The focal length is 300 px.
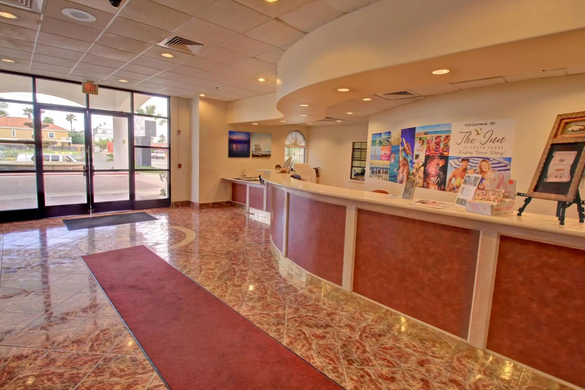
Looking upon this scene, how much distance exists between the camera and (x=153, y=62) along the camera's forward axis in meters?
5.33

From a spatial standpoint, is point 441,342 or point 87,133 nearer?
point 441,342

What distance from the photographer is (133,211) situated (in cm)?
804

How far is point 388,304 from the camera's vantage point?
3042mm

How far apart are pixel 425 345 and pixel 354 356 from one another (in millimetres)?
688

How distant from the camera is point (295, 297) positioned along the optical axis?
3.53 metres

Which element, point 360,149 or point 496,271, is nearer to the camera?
point 496,271

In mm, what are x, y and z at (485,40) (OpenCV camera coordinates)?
(1553, -1245, 2382)

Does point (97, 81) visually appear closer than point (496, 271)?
No

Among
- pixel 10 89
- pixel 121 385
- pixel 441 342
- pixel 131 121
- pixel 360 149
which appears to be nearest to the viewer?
pixel 121 385

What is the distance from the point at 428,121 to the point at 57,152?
8492mm

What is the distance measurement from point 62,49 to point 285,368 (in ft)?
18.9

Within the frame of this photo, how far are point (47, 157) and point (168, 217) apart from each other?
117 inches

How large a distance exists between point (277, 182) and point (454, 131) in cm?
377

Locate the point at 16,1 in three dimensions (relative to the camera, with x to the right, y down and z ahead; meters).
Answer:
(-3.05, -2.13, 3.29)

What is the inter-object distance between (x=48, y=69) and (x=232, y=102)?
4.22 m

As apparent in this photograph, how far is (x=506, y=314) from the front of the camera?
2346 millimetres

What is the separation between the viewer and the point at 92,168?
7.50 m

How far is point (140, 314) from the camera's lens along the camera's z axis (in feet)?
10.0

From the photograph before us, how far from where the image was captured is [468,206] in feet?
8.20

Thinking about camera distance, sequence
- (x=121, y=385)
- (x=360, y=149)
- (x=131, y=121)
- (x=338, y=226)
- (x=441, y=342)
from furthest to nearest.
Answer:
1. (x=360, y=149)
2. (x=131, y=121)
3. (x=338, y=226)
4. (x=441, y=342)
5. (x=121, y=385)

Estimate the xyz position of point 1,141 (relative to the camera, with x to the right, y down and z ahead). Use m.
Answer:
(-6.16, -1.13, 6.34)

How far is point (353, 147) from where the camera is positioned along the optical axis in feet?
36.1
